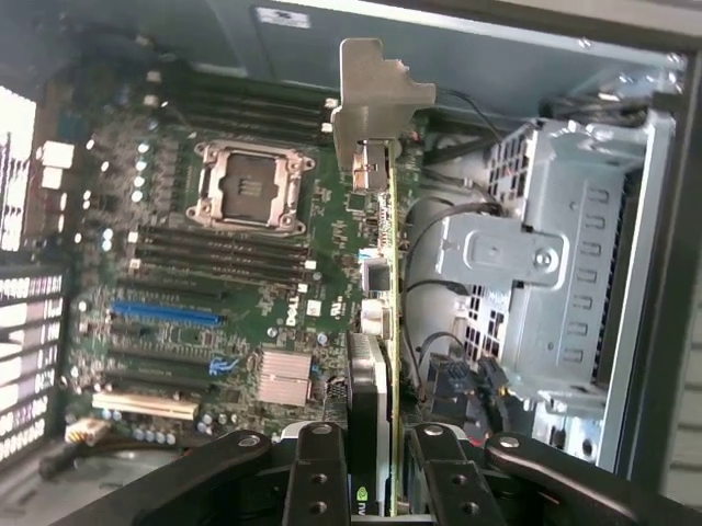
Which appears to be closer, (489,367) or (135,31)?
(489,367)

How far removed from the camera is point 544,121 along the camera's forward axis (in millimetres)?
303

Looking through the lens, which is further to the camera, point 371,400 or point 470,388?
point 470,388

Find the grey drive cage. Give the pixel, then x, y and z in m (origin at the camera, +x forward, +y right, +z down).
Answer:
(548, 264), at (0.301, 0.139, -0.002)

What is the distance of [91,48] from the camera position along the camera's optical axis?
13.38 inches

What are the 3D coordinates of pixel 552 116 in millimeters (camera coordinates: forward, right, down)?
(322, 152, -114)

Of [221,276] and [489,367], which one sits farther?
[221,276]

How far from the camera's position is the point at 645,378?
0.771 feet

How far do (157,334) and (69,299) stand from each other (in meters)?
0.08

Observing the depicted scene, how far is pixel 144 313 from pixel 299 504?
0.34 meters

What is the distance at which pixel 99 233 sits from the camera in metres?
0.37

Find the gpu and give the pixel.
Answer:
(387, 264)

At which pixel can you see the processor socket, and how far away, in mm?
(246,180), 369 mm

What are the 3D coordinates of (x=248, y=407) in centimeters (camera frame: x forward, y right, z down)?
(37.9, -8.9, 12.2)

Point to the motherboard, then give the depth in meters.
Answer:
(264,275), 0.373 meters

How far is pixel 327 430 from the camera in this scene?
0.11 meters

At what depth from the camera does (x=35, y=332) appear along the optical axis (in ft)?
1.11

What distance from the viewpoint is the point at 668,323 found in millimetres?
234

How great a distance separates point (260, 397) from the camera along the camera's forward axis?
14.59 inches

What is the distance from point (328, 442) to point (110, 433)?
1.182ft

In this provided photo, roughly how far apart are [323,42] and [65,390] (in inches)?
14.10
